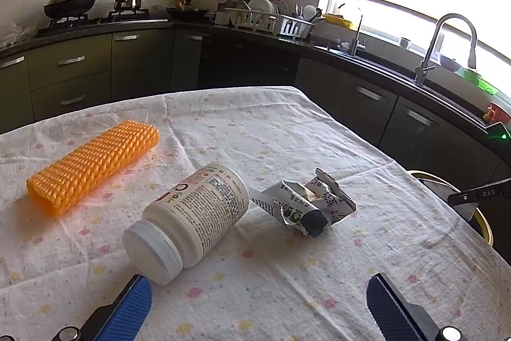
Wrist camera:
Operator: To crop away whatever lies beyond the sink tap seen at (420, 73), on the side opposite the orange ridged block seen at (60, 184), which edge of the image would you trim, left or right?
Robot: Right.
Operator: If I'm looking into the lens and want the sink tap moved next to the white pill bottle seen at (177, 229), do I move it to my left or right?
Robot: Right.
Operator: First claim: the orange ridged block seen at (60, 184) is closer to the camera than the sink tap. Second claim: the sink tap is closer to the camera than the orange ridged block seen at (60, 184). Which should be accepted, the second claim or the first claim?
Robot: The first claim.
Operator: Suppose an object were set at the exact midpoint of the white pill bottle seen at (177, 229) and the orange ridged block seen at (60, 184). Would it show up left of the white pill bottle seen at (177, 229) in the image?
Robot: Yes.
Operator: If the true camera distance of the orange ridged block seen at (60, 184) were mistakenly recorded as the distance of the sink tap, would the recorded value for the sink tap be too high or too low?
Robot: Too low.
